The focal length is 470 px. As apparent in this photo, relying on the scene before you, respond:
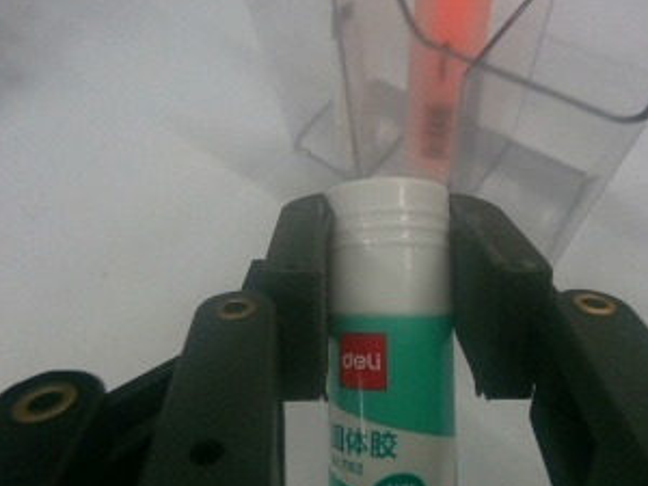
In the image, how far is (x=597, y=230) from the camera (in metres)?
0.179

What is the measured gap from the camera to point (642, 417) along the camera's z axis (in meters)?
0.050

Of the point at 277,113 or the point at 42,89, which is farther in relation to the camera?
the point at 42,89

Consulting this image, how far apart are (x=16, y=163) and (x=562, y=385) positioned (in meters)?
0.261

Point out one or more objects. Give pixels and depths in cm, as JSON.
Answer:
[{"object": "glue stick", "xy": [392, 335], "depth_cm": 8.9}]

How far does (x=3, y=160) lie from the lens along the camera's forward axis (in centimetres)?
24.1

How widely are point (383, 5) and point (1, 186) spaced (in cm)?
20.8

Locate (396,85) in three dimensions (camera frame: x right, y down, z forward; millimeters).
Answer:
(22, -47, 137)

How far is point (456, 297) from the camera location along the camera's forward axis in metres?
0.092

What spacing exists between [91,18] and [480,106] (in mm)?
270

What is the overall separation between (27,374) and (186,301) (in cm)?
6.4

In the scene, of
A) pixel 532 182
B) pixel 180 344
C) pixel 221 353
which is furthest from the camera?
pixel 180 344

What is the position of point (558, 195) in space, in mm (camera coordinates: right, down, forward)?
(68, -14, 132)

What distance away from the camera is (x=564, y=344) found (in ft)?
0.215

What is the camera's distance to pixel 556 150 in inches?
4.60

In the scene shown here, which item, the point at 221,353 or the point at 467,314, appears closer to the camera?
the point at 221,353

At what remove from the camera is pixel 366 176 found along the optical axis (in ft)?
0.645

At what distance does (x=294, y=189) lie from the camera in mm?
209
